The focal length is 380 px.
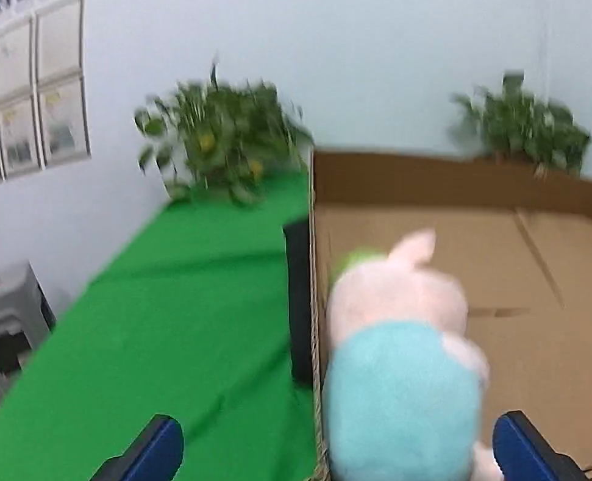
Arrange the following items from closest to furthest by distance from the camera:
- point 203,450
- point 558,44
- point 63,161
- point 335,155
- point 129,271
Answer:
point 203,450 < point 335,155 < point 129,271 < point 558,44 < point 63,161

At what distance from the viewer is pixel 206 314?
43.6cm

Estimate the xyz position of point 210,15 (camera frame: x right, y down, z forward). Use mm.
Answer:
(-293, -744, 1046)

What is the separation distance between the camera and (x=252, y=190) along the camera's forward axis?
37.23 inches

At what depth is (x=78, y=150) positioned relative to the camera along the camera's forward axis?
3.927 feet

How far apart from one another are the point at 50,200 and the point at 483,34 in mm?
1683

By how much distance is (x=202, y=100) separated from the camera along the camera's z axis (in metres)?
1.005

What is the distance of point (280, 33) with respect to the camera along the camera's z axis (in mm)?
1075

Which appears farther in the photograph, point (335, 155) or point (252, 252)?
point (252, 252)

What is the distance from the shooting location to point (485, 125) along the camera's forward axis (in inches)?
41.15

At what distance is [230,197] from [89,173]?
700mm

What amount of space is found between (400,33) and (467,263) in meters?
1.007

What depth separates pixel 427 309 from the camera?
0.209m

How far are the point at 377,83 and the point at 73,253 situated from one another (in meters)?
1.294

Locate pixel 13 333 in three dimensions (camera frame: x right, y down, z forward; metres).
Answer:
(-1.032, 0.273, 1.037)

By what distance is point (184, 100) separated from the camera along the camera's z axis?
3.199 feet

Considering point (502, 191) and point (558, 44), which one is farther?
point (558, 44)

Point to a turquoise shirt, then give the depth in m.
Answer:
[399, 370], 0.173 m
